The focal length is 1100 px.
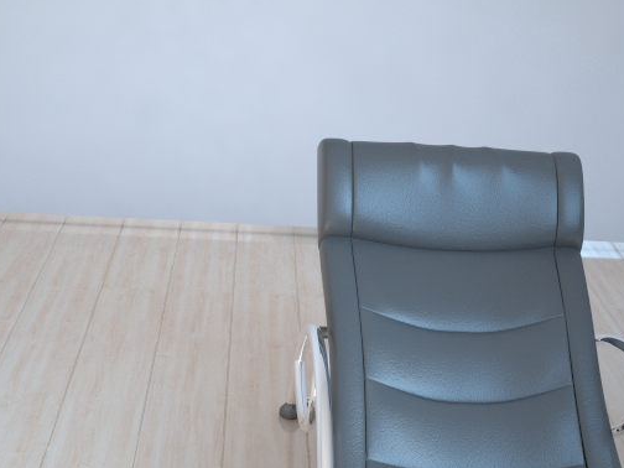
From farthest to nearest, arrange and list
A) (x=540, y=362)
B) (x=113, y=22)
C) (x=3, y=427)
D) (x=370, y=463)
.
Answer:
(x=113, y=22) > (x=3, y=427) > (x=540, y=362) > (x=370, y=463)

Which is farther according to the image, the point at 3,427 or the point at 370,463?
the point at 3,427

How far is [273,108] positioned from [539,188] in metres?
1.95

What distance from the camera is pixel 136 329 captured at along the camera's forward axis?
397 centimetres

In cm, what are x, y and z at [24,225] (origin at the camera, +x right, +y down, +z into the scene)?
(-123, -4, 481)

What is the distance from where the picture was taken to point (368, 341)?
2722mm

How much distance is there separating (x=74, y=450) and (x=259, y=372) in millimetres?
721

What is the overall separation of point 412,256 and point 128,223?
222cm

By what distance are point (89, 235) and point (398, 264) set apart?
2.19 m

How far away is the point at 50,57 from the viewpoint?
4602mm

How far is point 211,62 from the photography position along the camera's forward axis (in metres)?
4.64

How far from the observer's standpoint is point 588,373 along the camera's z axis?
2.71m

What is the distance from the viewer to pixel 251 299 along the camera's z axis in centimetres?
428

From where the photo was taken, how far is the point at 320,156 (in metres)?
3.02

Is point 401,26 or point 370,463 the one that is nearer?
point 370,463

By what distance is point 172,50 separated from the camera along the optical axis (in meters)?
4.61

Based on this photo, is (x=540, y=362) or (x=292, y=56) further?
(x=292, y=56)

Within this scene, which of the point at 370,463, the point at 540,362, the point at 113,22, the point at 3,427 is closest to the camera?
the point at 370,463

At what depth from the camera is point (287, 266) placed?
4.59 meters

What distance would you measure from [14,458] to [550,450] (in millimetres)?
1516

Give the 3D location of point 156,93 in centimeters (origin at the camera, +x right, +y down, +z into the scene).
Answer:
(-66, -60, 467)

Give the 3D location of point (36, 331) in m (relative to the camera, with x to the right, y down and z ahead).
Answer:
(-0.95, 0.33, 3.92)

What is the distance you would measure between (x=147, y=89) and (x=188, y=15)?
37 cm
